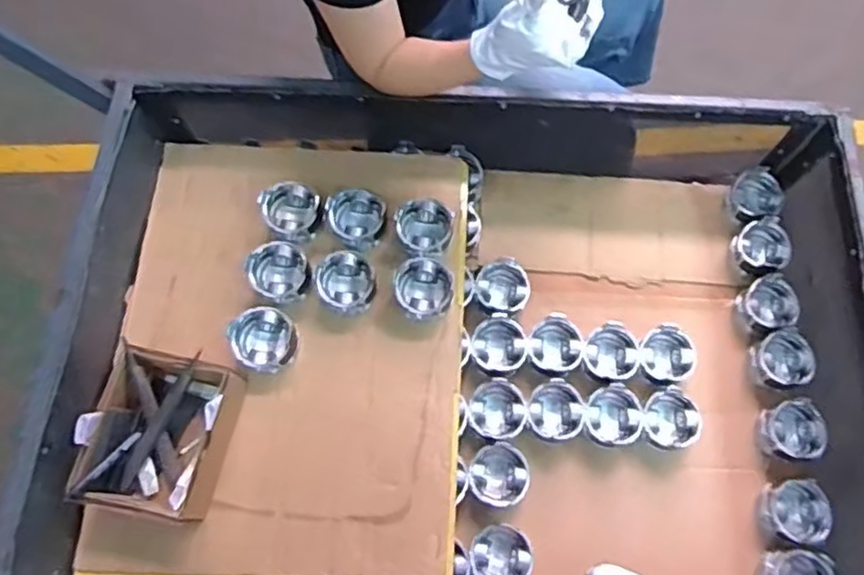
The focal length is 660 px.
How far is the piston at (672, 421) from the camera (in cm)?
101.6
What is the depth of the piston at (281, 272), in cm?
97.4
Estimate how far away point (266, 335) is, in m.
0.920
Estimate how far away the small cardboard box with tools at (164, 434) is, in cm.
86.8
